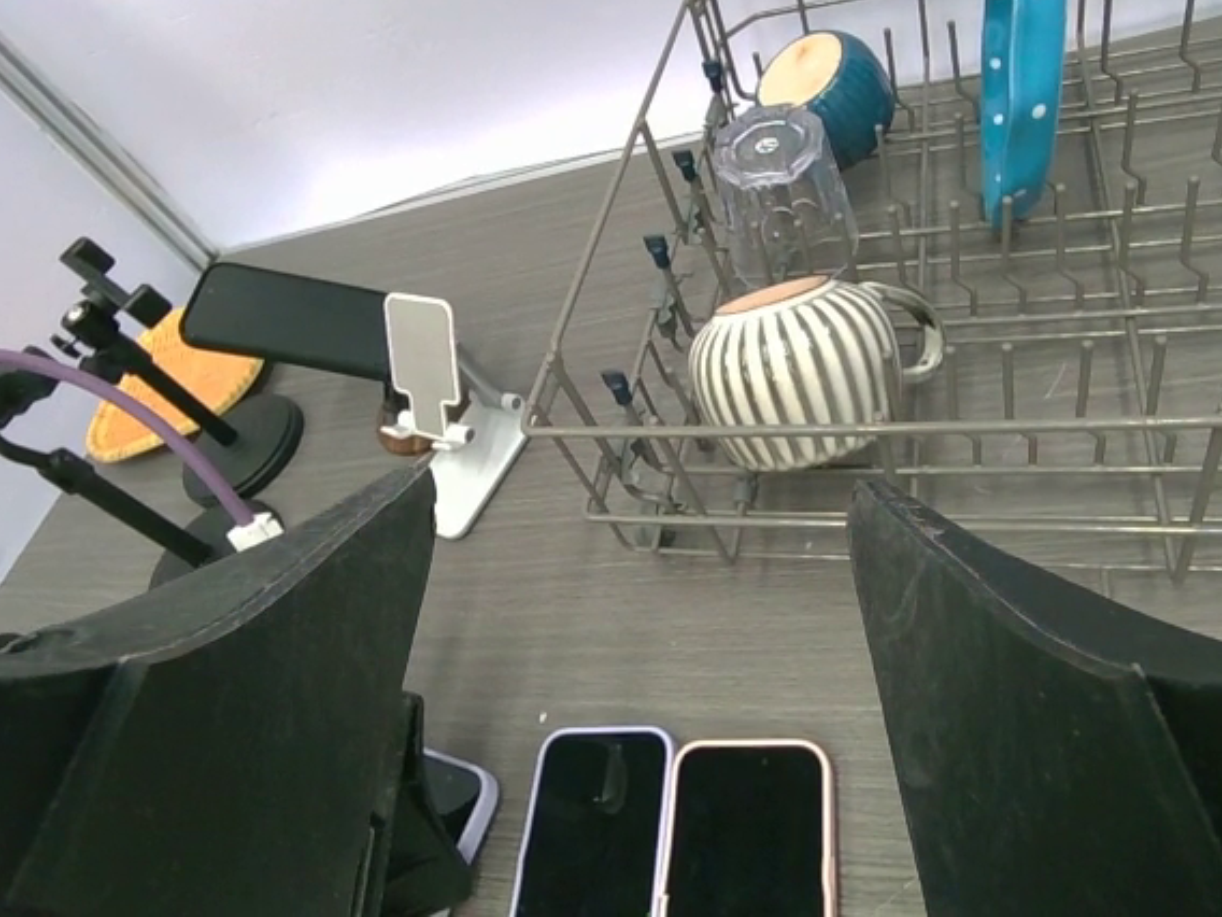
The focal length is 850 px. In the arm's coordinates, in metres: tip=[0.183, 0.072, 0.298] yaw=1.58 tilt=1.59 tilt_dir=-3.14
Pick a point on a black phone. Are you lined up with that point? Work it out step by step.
Black phone: at (594, 829)
Going straight down, the gripper lands at: (914, 861)
Error right in the picture: about -0.143 m
Error up in the picture: about 0.022 m
Picture right, in the arm's axes = (cos(yaw), sin(yaw)) = (cos(1.58), sin(1.58)) = (-0.009, 1.000)
Picture up, in the arm's axes = (-sin(yaw), cos(yaw)) = (-1.000, -0.009)
Move = error right * picture right + error up * picture up = -0.143 * (-0.009, 1.000) + 0.022 * (-1.000, -0.009) = (-0.021, -0.143) m
New position = tip + move = (0.183, 0.072) + (-0.021, -0.143) = (0.162, -0.071) m
Length of the move = sqrt((-0.021)^2 + (-0.143)^2) = 0.145 m
Lined up (within 0.02 m)? 0.145 >= 0.02, so no
